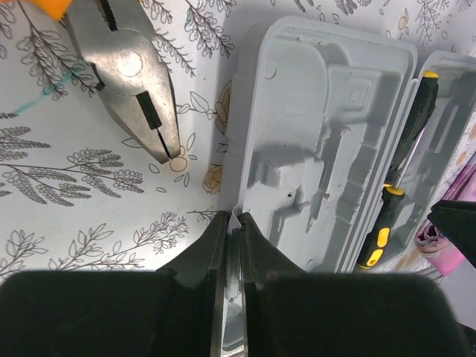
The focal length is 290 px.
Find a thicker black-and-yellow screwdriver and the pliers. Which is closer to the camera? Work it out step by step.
Thicker black-and-yellow screwdriver: at (375, 243), depth ≈ 25.8 cm
Pliers: at (111, 33), depth ≈ 8.5 cm
Depths: 8.5 < 25.8
Closer: pliers
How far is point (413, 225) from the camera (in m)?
0.31
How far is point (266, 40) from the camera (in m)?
0.12
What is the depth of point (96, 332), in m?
0.03
